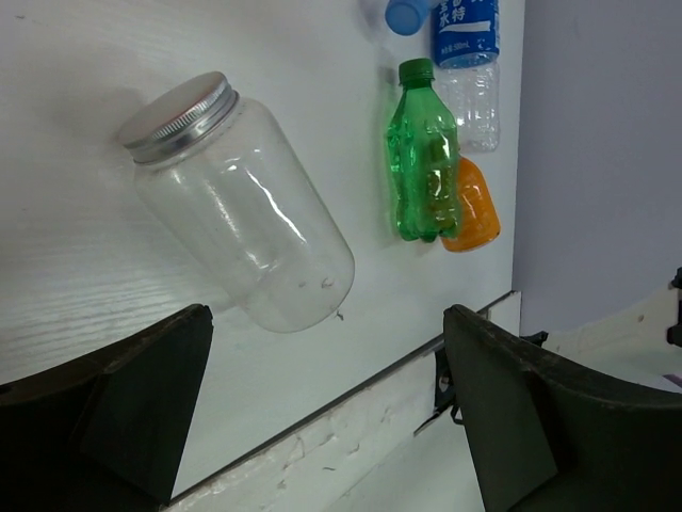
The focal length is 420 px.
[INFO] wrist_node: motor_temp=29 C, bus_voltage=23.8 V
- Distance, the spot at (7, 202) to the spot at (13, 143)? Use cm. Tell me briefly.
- Straight line: 2.3 cm.
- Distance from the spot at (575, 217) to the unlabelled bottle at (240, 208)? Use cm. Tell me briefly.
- It's about 73.1 cm.
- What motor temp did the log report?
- 29 C
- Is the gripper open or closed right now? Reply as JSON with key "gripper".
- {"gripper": "open"}
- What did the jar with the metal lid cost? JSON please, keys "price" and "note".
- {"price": null, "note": "can't tell the price from the photo"}
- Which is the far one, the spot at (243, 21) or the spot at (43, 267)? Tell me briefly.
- The spot at (243, 21) is further.
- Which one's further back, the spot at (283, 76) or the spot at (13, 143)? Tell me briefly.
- Looks like the spot at (283, 76).
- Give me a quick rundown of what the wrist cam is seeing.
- A clear jar with a silver screw lid lies on its side on a white surface, with two black gripper fingers in the foreground. Several plastic bottles are near the upper right, including a green one, an orange one and a clear one with a blue label.
